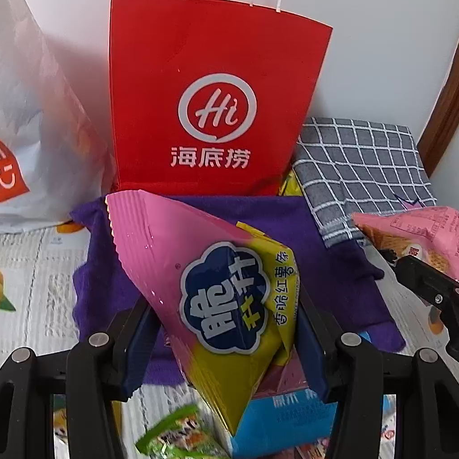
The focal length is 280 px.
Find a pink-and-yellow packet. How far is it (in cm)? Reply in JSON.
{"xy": [220, 285], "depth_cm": 8.9}
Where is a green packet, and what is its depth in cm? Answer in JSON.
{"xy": [177, 439], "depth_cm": 16.0}
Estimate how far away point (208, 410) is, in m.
0.210
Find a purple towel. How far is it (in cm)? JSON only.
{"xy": [337, 275], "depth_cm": 33.8}
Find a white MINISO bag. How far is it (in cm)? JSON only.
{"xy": [2, 135], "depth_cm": 19.4}
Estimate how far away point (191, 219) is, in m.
0.099
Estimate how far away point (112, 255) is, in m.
0.299
